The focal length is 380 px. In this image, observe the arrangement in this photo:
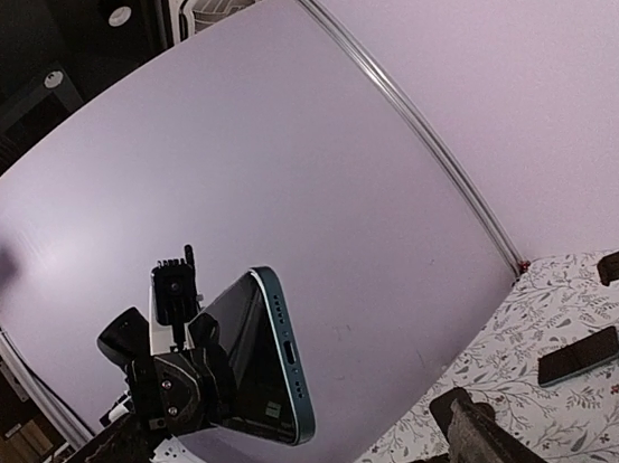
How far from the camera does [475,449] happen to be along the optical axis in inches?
3.03

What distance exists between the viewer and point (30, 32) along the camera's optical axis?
6.514ft

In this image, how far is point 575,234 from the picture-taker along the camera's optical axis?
68.7cm

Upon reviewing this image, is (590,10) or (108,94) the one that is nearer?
(590,10)

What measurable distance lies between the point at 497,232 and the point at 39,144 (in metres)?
1.090

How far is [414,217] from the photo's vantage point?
0.852 metres

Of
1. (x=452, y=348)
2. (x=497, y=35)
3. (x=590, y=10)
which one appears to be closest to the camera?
(x=590, y=10)

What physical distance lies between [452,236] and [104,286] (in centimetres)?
77.6

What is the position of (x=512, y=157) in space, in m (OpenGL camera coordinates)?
(0.431, 0.158, -0.724)

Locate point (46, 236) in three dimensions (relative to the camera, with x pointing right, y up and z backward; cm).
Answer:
(-53.3, -0.8, -64.8)

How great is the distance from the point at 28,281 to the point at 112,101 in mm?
422

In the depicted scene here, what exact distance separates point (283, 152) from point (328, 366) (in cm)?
45.7

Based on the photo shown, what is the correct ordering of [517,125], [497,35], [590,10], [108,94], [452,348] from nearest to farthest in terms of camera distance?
1. [590,10]
2. [497,35]
3. [517,125]
4. [108,94]
5. [452,348]

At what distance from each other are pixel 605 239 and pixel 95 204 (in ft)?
3.413

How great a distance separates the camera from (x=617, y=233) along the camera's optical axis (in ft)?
1.927

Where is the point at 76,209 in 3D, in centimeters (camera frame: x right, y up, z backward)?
(-46.9, 4.6, -67.2)

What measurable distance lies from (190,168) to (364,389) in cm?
59.0

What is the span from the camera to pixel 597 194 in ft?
1.927

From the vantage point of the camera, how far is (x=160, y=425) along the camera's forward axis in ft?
0.873

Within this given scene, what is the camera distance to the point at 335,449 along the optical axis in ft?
2.397

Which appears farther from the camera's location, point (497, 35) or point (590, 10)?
point (497, 35)

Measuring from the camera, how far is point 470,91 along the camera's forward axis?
705 millimetres

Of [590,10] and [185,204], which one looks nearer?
[590,10]
